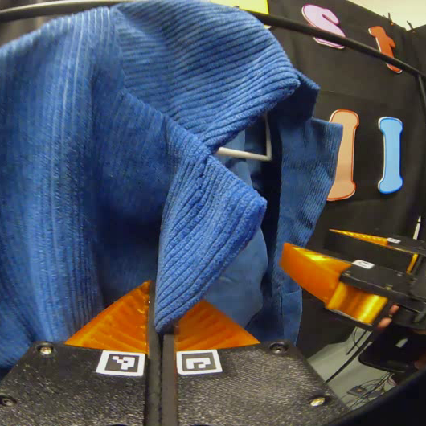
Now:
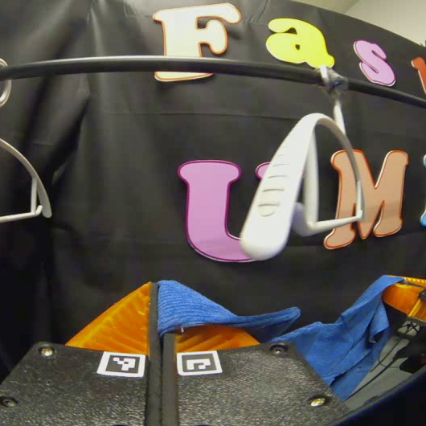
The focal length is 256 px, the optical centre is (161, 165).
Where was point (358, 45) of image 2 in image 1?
[306, 9]
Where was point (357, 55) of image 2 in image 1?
[305, 18]
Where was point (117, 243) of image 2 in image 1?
hidden
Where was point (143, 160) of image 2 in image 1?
hidden
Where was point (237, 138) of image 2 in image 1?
hidden
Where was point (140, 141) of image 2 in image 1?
hidden
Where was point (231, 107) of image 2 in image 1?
hidden
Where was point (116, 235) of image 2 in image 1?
hidden
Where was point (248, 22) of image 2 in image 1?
out of view
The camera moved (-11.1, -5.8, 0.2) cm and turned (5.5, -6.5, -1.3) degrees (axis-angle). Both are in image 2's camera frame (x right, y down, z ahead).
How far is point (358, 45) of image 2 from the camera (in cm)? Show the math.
In image 1: (306, 9)
Lens distortion: too large to triangulate
Depth by eye: about 62.3 cm
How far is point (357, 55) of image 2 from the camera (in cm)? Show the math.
In image 1: (305, 18)
Lens distortion: too large to triangulate
Depth by eye: about 61.5 cm
